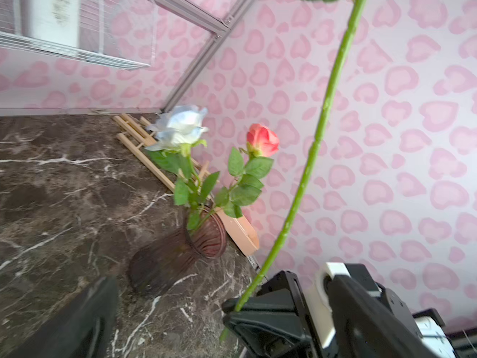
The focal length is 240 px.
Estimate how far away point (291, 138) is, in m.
0.770
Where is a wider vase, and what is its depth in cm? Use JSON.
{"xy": [160, 263], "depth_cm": 46.4}
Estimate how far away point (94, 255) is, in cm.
49.0
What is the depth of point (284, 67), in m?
0.746
